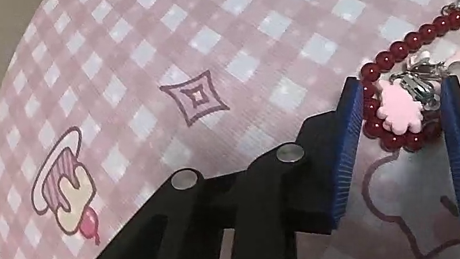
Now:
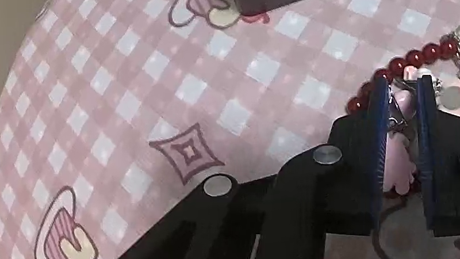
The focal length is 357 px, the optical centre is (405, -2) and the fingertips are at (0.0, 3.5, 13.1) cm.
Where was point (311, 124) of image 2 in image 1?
[313, 75]
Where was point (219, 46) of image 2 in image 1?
[235, 4]
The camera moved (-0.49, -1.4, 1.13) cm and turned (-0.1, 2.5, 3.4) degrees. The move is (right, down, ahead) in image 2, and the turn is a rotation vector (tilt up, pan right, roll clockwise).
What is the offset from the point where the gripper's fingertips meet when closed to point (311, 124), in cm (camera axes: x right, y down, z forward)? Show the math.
In image 1: (313, 75)
Lens distortion: too large to triangulate
Estimated depth ≈ 12.5 cm
Right of the camera ≈ -3.5 cm
Down from the camera ≈ 4.7 cm
Offset = (right, down, depth) - fingertips = (-3.5, 4.7, 12.5) - (0.0, 3.5, 13.1) = (-3.5, 1.2, -0.6) cm
Would the fingertips close on that exact spot? maybe
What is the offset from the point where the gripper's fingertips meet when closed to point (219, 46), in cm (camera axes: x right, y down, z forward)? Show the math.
In image 1: (235, 4)
Lens distortion: too large to triangulate
Estimated depth ≈ 14.0 cm
Right of the camera ≈ -8.1 cm
Down from the camera ≈ 2.1 cm
Offset = (right, down, depth) - fingertips = (-8.1, 2.1, 14.0) - (0.0, 3.5, 13.1) = (-8.1, -1.4, 0.9) cm
Would the fingertips close on that exact spot? no
